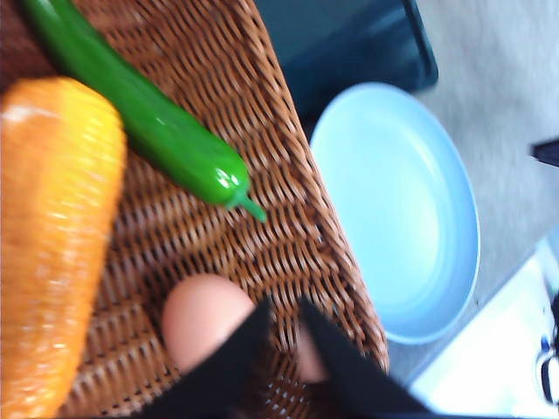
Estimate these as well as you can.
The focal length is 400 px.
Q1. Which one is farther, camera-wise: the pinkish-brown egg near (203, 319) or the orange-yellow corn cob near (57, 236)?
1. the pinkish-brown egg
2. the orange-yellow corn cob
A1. 1

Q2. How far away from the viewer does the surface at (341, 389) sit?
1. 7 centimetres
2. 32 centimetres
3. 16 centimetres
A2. 1

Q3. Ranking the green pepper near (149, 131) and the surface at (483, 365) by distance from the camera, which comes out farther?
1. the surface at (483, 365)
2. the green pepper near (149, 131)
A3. 1

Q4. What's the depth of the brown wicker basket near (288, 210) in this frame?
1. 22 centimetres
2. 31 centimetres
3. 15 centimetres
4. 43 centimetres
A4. 1

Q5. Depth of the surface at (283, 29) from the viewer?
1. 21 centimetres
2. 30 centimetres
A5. 2

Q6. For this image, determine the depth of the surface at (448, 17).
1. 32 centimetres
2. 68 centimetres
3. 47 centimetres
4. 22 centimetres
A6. 3

